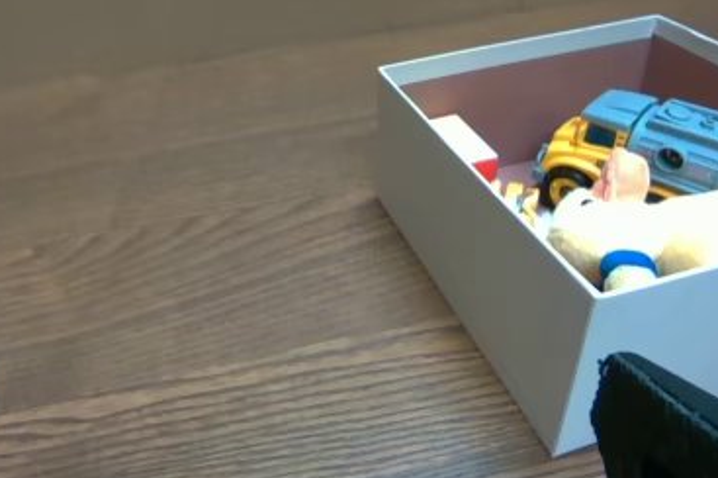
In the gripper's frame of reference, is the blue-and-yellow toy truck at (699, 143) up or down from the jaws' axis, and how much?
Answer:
down by 6.5 cm
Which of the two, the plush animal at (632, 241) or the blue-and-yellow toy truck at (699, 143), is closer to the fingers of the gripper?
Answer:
the plush animal
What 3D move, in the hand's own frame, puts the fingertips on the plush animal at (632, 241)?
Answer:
right by 16.0 cm / down by 9.6 cm / forward by 17.5 cm
